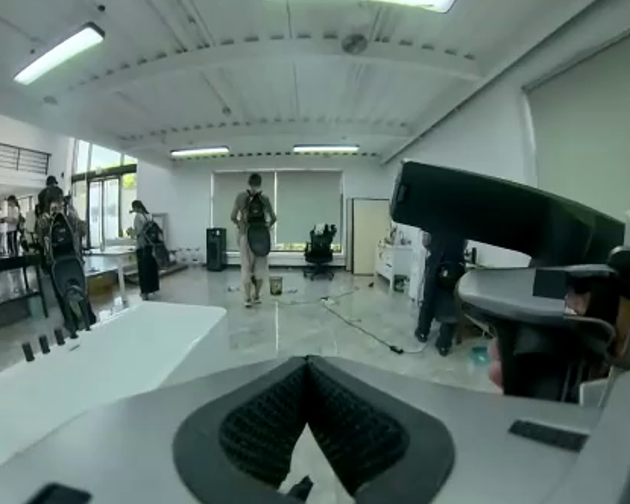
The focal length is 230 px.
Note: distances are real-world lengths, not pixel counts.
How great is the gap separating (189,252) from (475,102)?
6131 millimetres

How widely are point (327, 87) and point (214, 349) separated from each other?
3.02 meters

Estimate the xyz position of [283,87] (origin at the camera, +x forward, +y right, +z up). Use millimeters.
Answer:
(2440, -379, 2034)

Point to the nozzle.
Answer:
(504, 213)

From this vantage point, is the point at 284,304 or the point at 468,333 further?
the point at 284,304

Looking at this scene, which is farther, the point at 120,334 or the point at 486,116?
the point at 486,116

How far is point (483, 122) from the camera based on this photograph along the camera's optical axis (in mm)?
2096

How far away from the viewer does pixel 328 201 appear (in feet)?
17.75

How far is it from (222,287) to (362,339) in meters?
2.63

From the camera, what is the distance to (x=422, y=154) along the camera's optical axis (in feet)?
11.80

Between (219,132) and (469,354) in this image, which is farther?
(219,132)

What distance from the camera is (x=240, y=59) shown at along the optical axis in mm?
1597

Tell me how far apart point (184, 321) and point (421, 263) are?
304.6 centimetres

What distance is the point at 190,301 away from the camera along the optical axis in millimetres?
3048

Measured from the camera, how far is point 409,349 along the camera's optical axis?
6.559ft

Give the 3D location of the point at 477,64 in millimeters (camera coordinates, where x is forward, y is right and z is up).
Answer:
(1672, 1695, 1909)

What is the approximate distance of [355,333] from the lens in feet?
7.72

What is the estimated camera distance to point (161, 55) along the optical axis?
149.3cm
